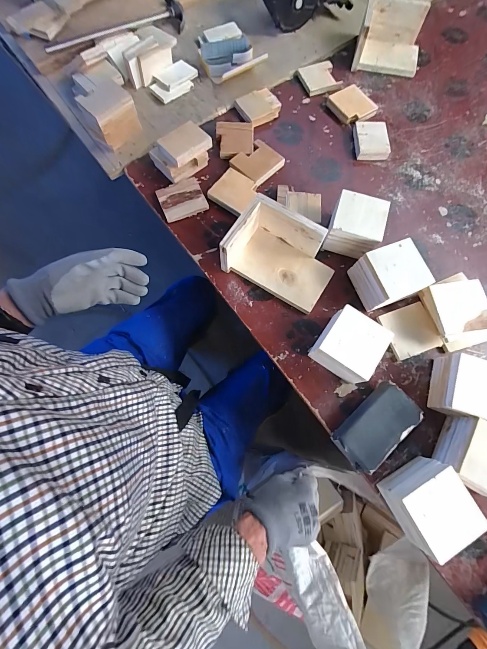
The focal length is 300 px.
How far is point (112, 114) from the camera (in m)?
0.589
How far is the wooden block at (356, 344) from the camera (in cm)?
50.8
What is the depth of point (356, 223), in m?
0.532
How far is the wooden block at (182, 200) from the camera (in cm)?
61.9
